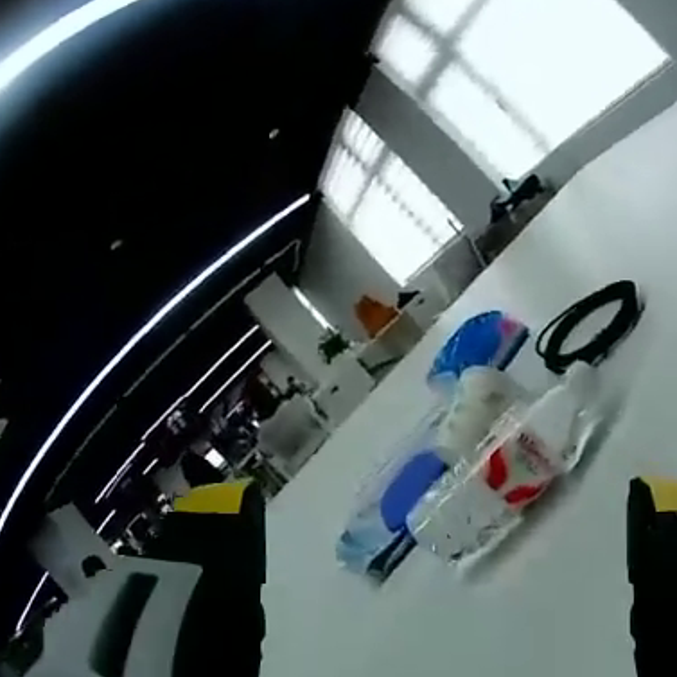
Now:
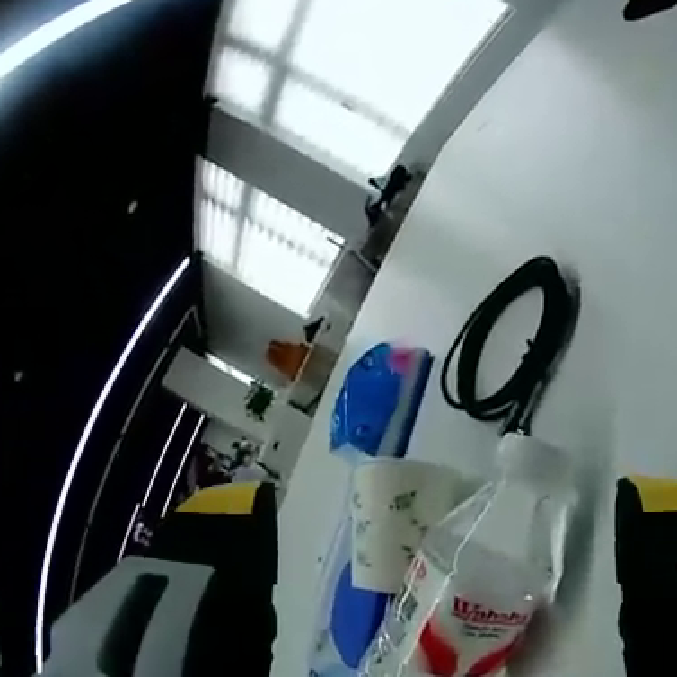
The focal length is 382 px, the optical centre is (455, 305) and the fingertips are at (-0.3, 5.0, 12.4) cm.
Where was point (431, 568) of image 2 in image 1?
[512, 419]
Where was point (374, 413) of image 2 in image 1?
[476, 357]
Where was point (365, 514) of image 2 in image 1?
[464, 399]
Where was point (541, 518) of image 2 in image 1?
[577, 420]
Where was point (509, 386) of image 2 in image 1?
[580, 351]
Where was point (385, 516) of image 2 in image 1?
[477, 404]
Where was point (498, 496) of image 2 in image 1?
[562, 391]
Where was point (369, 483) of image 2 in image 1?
[473, 380]
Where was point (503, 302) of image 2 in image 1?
[594, 304]
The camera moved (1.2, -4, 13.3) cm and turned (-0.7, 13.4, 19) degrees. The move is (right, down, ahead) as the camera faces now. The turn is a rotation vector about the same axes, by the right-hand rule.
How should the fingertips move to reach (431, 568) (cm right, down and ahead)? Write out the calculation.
Match in image 1: (512, 419)
Lens distortion: too large to triangulate
Estimated depth ~ 13.1 cm
Right of the camera ~ -1.0 cm
Down from the camera ~ 10.9 cm
From the fingertips = (right, down, depth) - fingertips = (-1.0, 10.9, 13.1) - (-0.3, 5.0, 12.4) = (-0.7, 5.9, 0.7) cm
Would closing now pinch that exact spot? no
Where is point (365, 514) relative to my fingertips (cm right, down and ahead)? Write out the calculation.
Match in image 1: (464, 399)
Lens distortion: too large to triangulate
Estimated depth ~ 20.4 cm
Right of the camera ~ -5.5 cm
Down from the camera ~ 12.8 cm
From the fingertips = (right, down, depth) - fingertips = (-5.5, 12.8, 20.4) - (-0.3, 5.0, 12.4) = (-5.2, 7.8, 8.0) cm
Would closing now pinch that exact spot? no
